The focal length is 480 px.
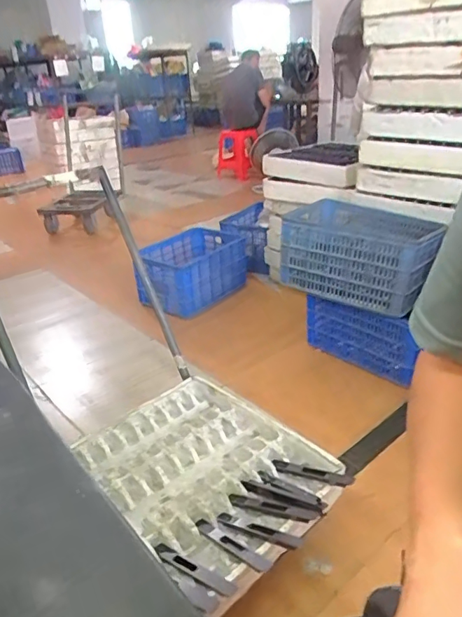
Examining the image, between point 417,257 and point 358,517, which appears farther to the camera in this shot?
point 417,257

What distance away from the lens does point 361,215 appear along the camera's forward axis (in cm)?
173.9

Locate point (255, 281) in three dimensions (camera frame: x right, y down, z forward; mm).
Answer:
(111, -124, 2208)

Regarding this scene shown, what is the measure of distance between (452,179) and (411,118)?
0.834 feet

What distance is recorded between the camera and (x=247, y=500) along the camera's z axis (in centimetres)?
100.8

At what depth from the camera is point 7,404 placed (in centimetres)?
46.5

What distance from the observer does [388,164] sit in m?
1.70

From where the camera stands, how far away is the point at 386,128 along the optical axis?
1.67 meters

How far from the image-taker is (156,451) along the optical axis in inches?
45.05

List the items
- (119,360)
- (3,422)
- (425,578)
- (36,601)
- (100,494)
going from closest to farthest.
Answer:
(425,578) → (36,601) → (100,494) → (3,422) → (119,360)

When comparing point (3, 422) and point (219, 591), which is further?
point (219, 591)

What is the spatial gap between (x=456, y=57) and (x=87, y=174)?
1.17 meters

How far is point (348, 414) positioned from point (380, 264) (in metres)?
0.47

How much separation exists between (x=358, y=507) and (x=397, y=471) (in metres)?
0.15

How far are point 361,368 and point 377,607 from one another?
1258mm

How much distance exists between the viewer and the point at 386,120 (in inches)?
65.47

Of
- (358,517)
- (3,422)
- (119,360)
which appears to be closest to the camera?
(3,422)

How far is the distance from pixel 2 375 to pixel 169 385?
1.20 m

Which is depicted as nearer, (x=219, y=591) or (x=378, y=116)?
(x=219, y=591)

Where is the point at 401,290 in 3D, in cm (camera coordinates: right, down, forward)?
(52.0, -5.4, 146.5)

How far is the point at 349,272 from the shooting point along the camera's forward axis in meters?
1.55

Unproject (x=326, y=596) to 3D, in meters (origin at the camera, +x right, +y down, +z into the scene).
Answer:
(0.200, 0.600, 1.004)

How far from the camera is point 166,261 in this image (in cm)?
216.4
